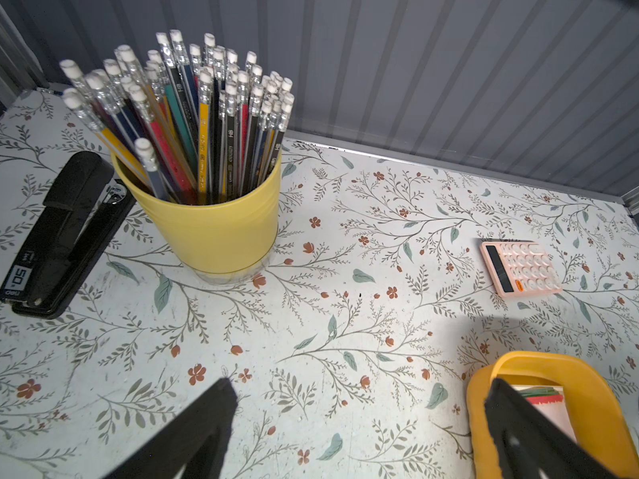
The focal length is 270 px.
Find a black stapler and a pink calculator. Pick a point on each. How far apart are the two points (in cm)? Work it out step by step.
Black stapler: pixel (89, 200), depth ≈ 27.1 cm
Pink calculator: pixel (520, 268), depth ≈ 42.4 cm
Difference in the image plane ≈ 53.4 cm
Depth difference = 42.4 - 27.1 = 15.3 cm
Distance = sqrt(difference in the image plane^2 + depth difference^2) = sqrt(53.4^2 + 15.3^2) = 55.5 cm
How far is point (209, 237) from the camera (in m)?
0.211
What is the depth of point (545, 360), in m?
0.306
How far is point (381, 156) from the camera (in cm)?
48.0
